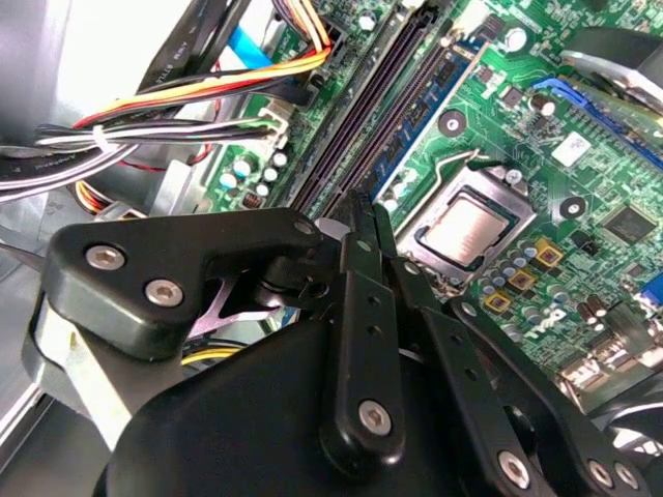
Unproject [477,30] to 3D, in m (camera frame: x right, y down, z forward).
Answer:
(0.051, -0.075, 0.142)

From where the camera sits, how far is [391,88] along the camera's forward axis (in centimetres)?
16.9

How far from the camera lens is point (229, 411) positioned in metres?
0.063

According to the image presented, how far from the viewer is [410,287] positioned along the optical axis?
0.121 meters

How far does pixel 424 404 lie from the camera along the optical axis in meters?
0.083

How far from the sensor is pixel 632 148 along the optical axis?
0.176 meters

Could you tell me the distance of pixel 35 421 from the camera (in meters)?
0.194

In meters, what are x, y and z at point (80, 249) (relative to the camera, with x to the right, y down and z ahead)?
(-0.045, 0.001, 0.073)

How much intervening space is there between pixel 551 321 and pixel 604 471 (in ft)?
0.561

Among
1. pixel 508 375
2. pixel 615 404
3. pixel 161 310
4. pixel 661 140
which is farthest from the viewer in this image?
pixel 615 404

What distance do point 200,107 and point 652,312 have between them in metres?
0.261

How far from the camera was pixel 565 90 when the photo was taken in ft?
0.502

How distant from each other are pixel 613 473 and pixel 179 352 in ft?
0.295

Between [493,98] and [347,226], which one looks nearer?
[347,226]

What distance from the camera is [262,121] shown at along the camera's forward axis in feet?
0.509

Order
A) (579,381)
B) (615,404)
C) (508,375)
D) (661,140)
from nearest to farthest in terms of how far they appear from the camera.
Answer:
(508,375)
(661,140)
(615,404)
(579,381)

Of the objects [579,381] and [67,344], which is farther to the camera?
[579,381]

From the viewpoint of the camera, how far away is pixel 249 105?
18.2cm

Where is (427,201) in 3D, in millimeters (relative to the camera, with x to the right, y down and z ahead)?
(46, -21, 197)

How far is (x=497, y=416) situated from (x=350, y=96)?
131 mm

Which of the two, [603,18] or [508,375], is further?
[603,18]

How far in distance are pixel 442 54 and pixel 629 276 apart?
15.7cm

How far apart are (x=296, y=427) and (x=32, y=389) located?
166 mm
